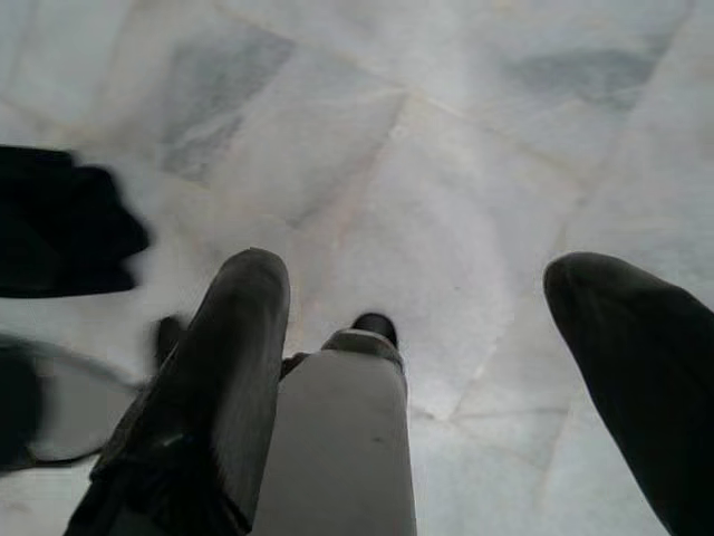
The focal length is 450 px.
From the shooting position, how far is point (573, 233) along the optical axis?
0.595 m

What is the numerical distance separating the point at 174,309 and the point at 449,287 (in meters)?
0.375

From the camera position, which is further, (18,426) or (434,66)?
(434,66)

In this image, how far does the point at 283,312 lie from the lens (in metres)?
0.089

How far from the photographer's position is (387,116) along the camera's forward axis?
0.614 metres

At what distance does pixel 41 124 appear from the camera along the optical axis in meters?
0.658

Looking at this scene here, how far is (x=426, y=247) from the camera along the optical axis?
60.3cm

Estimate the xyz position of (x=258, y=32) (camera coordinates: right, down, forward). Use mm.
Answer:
(-143, -325, 634)

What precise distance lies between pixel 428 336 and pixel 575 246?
22.5cm

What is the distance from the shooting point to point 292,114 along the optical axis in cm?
62.4

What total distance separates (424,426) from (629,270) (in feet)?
1.808

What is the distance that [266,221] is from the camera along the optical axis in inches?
24.35

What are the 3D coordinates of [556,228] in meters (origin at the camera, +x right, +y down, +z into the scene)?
(0.258, -0.047, 0.596)

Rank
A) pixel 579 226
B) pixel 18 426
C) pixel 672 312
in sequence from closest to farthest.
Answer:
pixel 672 312, pixel 18 426, pixel 579 226

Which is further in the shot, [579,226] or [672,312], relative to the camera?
[579,226]

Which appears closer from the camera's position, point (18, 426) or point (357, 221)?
point (18, 426)

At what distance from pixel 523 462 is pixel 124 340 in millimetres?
560

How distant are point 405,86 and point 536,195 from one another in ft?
0.749

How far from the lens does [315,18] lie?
629mm

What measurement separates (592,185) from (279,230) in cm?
42.0

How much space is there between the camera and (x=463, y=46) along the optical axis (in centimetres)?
61.3

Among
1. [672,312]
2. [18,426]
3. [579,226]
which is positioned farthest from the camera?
[579,226]

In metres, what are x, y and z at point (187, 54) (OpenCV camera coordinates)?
(-0.245, -0.298, 0.641)
